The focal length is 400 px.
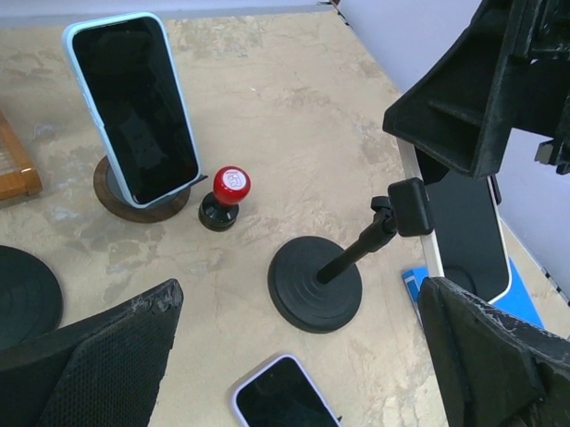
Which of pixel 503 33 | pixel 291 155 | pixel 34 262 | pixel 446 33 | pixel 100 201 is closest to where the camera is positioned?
pixel 503 33

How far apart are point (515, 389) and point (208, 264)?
1.195 ft

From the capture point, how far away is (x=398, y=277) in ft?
1.640

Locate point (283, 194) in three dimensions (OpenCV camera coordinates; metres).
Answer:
(0.000, -0.023, 0.499)

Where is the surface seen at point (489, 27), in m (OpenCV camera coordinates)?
(0.083, -0.076, 0.154)

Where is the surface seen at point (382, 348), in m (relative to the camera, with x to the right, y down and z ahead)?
(0.112, 0.155, 0.442)

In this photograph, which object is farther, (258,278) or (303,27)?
(303,27)

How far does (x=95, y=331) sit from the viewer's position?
9.9 centimetres

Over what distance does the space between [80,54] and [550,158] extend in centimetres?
30.1

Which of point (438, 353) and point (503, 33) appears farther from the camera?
point (503, 33)

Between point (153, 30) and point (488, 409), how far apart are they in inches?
13.15

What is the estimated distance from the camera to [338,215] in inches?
20.29

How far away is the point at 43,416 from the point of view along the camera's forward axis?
0.080 metres

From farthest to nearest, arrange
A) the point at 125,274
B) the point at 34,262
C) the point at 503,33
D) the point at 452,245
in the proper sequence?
the point at 125,274 → the point at 34,262 → the point at 452,245 → the point at 503,33

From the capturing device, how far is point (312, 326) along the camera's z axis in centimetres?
41.6

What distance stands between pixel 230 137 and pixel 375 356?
317 mm

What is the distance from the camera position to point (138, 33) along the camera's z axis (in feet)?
1.031

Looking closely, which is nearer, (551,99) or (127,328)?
(127,328)

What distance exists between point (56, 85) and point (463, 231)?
1.467 ft

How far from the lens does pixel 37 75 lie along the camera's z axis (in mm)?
460

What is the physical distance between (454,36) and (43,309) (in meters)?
0.689

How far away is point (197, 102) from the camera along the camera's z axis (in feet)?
1.717

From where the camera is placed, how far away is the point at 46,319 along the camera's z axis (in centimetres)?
33.4
